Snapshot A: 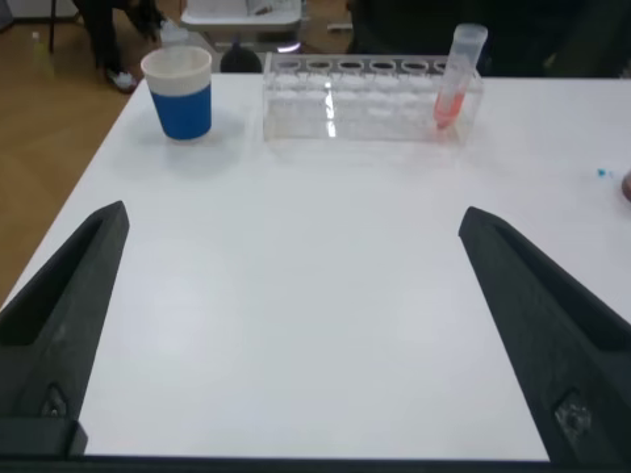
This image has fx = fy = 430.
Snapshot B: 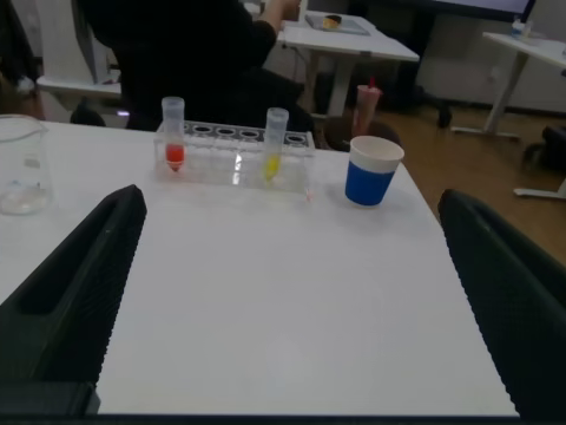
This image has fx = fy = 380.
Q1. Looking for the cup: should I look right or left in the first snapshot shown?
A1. left

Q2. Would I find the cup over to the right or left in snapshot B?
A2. right

